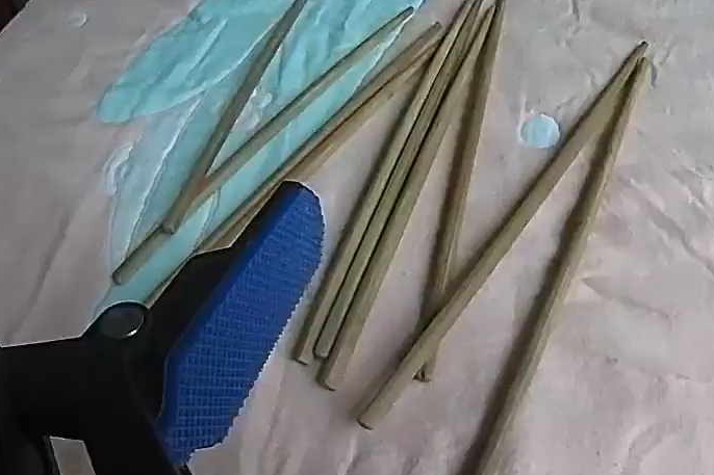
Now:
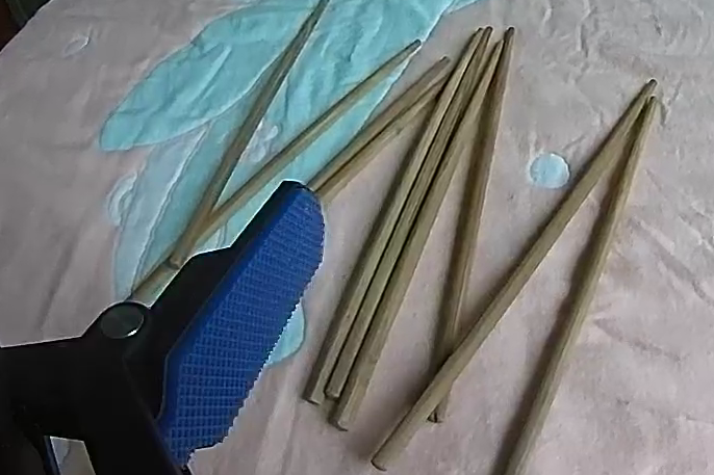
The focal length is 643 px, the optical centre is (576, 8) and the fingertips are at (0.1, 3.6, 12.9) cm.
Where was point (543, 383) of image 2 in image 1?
[531, 342]
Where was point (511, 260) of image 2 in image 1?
[500, 219]
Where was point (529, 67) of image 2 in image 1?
[521, 31]
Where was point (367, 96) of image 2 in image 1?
[360, 62]
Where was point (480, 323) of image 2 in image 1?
[468, 282]
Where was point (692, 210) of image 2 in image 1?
[683, 168]
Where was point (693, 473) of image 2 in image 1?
[683, 433]
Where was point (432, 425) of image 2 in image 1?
[419, 384]
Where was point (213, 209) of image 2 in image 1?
[207, 174]
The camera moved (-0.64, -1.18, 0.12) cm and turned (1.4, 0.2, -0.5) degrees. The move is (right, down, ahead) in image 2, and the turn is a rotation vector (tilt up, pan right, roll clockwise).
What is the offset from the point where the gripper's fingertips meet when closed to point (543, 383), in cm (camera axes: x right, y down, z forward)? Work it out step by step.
In image 1: (531, 342)
Lens distortion: too large to triangulate
Depth by eye ≈ 21.0 cm
Right of the camera ≈ -1.2 cm
Down from the camera ≈ 14.0 cm
From the fingertips = (right, down, depth) - fingertips = (-1.2, 14.0, 21.0) - (0.1, 3.6, 12.9) = (-1.3, 10.4, 8.1) cm
Is that point where the fingertips would close? no
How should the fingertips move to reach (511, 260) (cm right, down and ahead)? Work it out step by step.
In image 1: (500, 219)
Lens distortion: too large to triangulate
Depth by eye ≈ 26.3 cm
Right of the camera ≈ -2.8 cm
Down from the camera ≈ 11.0 cm
From the fingertips = (right, down, depth) - fingertips = (-2.8, 11.0, 26.3) - (0.1, 3.6, 12.9) = (-2.9, 7.4, 13.4) cm
Is that point where the fingertips would close? no
